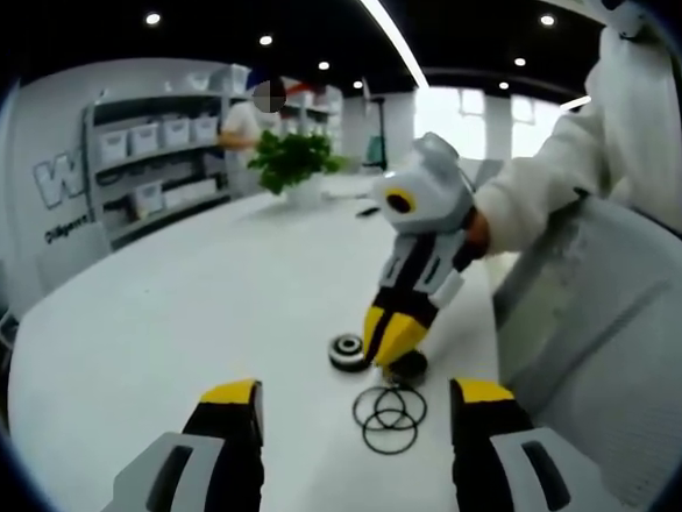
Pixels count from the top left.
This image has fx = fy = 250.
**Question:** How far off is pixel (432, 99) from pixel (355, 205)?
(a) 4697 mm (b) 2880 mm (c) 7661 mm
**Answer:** (a) 4697 mm

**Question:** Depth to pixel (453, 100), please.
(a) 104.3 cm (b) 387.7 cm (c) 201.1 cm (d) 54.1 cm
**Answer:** (b) 387.7 cm

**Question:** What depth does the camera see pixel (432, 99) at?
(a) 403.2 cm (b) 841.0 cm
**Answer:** (a) 403.2 cm

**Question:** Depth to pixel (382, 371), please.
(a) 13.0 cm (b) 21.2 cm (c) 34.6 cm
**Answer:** (b) 21.2 cm

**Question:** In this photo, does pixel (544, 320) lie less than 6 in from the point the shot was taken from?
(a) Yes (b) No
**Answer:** (b) No

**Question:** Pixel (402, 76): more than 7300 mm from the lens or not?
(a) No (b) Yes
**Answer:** (a) No

